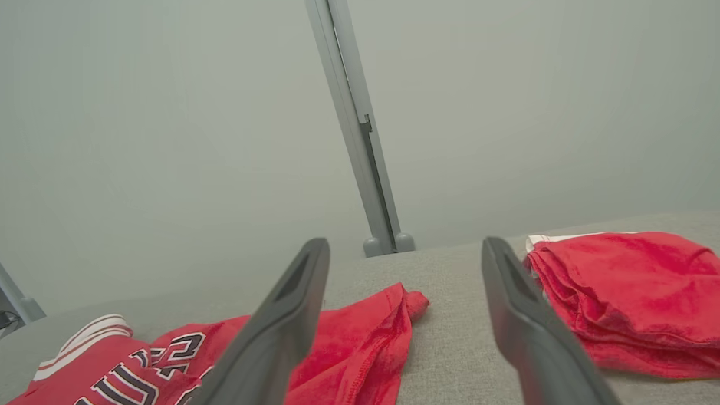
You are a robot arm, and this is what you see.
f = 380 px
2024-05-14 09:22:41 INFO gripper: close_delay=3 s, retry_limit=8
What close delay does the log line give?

The log line gives a close delay of 3 s.

Is it more than 90 centimetres from the camera to pixel (653, 98)? Write 1 for yes and 0 for no.

0

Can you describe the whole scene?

Two grey gripper fingers reach in from the bottom of the view over a grey surface. A red garment with black and white lettering is spread out on the left, and a folded red cloth sits on the right. Behind them are plain pale grey panels with a metal post between them.

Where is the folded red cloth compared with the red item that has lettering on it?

The folded red cloth is to the right of the red item with lettering.

I'd like the distance from the camera to the garment @ (160, 391). (Unit: cm) A rough figure will do. Write numbers in words.

Thirty-two centimetres.

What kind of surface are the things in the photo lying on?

A grey, fabric-like surface

